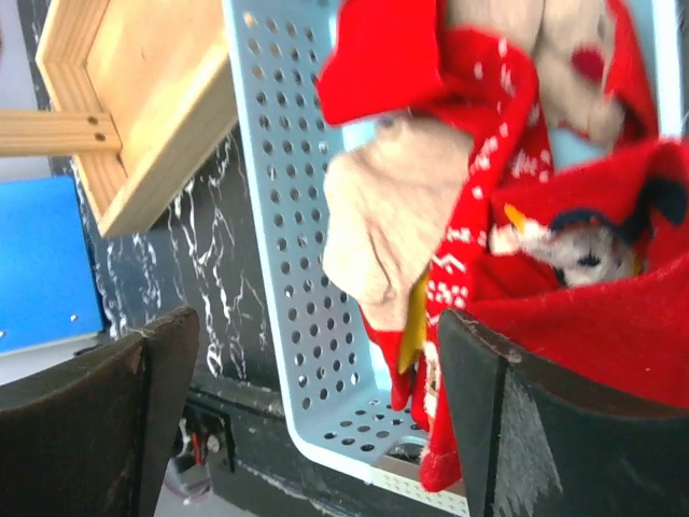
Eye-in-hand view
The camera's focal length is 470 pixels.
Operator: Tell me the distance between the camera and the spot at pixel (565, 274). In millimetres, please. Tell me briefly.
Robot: The spot at pixel (565, 274) sits about 187 mm away.
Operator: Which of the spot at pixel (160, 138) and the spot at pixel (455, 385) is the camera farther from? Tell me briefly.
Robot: The spot at pixel (160, 138) sits farther back.
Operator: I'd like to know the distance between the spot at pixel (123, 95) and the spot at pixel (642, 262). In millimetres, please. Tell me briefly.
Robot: Estimated: 527 mm.
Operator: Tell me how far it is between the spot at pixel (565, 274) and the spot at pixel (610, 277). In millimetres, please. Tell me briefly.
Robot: roughly 16 mm
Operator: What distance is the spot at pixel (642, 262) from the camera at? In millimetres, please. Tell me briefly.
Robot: Somewhere near 176 mm.
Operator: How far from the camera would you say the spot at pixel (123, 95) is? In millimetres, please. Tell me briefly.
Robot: The depth is 516 mm.
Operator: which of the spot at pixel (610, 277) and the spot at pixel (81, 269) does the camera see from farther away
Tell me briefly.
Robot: The spot at pixel (81, 269) is the more distant one.
